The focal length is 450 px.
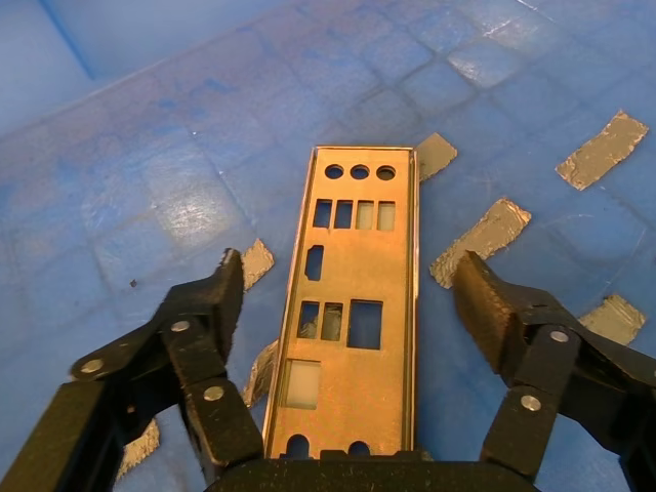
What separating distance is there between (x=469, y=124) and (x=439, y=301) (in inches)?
4.42

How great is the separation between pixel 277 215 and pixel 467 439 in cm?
14.0

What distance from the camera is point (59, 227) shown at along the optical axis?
0.878 ft

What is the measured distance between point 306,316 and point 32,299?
15.8 cm

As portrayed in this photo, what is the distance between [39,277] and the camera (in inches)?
9.83

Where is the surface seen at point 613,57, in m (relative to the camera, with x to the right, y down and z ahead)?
(0.171, -0.113, 0.267)

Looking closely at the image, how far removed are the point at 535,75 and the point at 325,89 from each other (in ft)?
0.422

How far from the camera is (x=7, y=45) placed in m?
0.328

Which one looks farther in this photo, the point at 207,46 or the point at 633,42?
the point at 207,46

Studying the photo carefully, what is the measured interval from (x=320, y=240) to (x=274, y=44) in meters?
0.184

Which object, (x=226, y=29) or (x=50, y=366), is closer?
(x=50, y=366)

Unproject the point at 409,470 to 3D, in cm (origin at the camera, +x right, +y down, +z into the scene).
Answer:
(1.3, 3.7, 7.3)

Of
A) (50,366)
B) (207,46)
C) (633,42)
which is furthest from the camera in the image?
(207,46)

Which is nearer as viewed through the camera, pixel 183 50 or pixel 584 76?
pixel 584 76

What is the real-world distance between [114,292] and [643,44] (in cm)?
33.9

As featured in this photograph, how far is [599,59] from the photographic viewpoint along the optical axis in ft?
0.878

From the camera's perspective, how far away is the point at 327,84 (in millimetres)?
292

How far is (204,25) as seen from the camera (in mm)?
348

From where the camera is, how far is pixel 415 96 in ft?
0.894

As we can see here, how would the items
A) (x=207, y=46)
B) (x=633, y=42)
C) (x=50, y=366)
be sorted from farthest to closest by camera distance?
(x=207, y=46)
(x=633, y=42)
(x=50, y=366)

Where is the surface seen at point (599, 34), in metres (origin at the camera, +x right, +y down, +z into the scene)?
(0.171, -0.133, 0.280)

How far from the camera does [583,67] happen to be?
26.6cm

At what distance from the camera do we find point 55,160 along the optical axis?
304 mm
